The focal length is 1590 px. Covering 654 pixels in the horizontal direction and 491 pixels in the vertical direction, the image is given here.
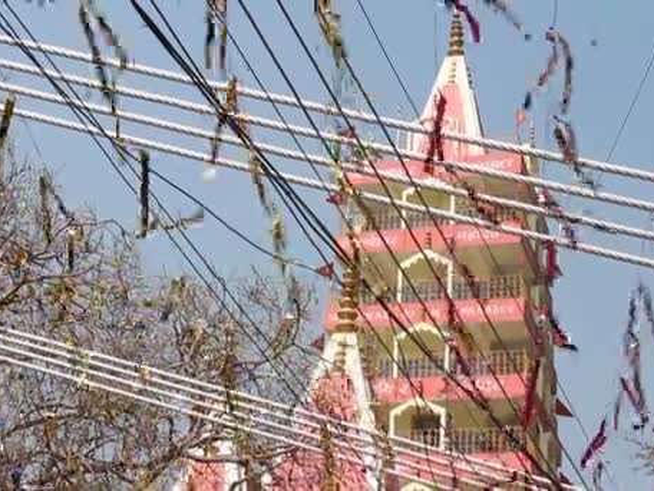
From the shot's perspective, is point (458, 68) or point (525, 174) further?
point (458, 68)

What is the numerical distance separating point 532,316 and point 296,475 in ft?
38.4

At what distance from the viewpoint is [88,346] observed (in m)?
13.3

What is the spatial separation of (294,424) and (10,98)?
3811 millimetres

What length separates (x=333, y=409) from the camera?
15.2 meters

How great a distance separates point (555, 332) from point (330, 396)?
22.3 feet

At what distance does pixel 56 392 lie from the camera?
43.4ft

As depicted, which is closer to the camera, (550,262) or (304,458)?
(550,262)

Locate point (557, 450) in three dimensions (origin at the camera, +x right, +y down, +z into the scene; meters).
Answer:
(3.63, 3.22, 25.00)

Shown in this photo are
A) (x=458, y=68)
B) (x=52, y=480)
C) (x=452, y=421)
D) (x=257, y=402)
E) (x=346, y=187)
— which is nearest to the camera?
(x=346, y=187)

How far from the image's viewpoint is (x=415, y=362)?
997 inches

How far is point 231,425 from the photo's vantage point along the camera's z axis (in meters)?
9.01

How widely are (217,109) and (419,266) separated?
2176 centimetres

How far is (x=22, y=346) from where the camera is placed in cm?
910

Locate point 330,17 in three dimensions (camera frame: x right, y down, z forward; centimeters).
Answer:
(1, -73, 513)

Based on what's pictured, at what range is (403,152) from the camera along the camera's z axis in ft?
20.9

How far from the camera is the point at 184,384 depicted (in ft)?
31.8

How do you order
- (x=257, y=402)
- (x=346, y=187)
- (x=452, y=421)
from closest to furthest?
(x=346, y=187), (x=257, y=402), (x=452, y=421)

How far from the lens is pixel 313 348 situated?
667 inches

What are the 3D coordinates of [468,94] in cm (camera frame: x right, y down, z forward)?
(267, -286, 2998)

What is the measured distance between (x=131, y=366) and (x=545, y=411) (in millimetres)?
16541

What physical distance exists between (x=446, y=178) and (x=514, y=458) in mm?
13977

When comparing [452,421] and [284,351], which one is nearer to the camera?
[284,351]
